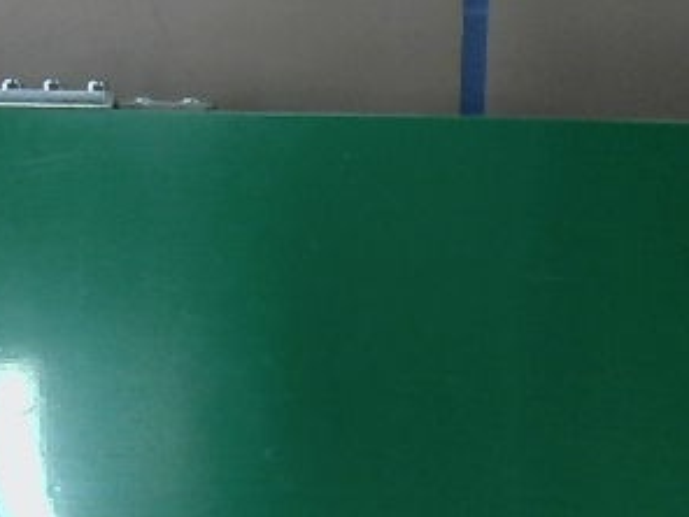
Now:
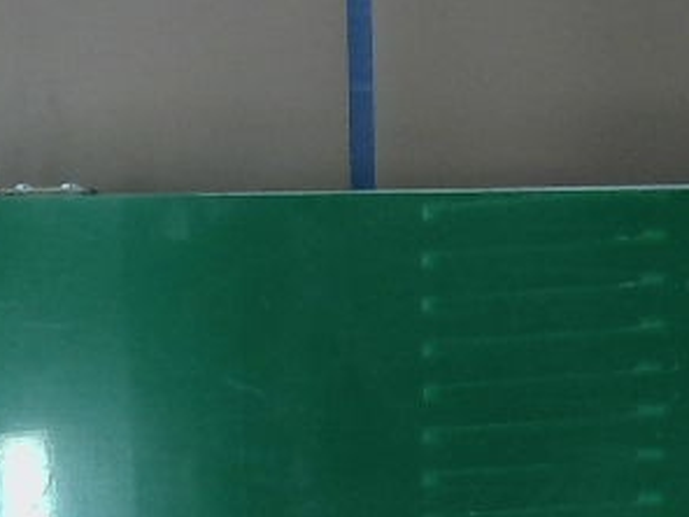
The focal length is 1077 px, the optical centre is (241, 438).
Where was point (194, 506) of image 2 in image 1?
[304, 435]
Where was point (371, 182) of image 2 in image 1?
[481, 109]
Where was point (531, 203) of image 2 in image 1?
[664, 137]
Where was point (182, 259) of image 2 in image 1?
[304, 182]
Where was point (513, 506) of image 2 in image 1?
[625, 445]
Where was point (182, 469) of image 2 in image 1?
[294, 397]
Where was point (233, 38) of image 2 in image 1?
out of view
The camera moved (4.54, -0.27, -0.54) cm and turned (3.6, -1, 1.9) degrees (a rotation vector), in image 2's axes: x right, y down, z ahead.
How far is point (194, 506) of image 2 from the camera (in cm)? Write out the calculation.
Same point in image 1: (304, 435)
Lens distortion: small
Without the rotation = (304, 435) rotated by (-3.6, 1, -1.9) degrees = (324, 500)
Shift in x = 324 - 194 = 130 px
Pixels from centre = 324 - 241 = 83 px
Depth = (focal length * move right - pixels from centre * move ahead) / shift = (1077 * 4.54 - 83 * (-0.54)) / 130 = (4889.58 - (-44.82)) / 130 = 4934.4 / 130 = 38.0 cm
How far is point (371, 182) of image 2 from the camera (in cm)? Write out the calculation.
Same point in image 1: (481, 109)
Lens distortion: small
Without the rotation = (481, 109) rotated by (-3.6, 1, -1.9) degrees = (487, 173)
Shift in x = 487 - 371 = 116 px
Pixels from centre = 487 - 241 = 246 px
Depth = (focal length * move right - pixels from centre * move ahead) / shift = (1077 * 4.54 - 246 * (-0.54)) / 116 = (4889.58 - (-132.84)) / 116 = 5022.42 / 116 = 43.3 cm
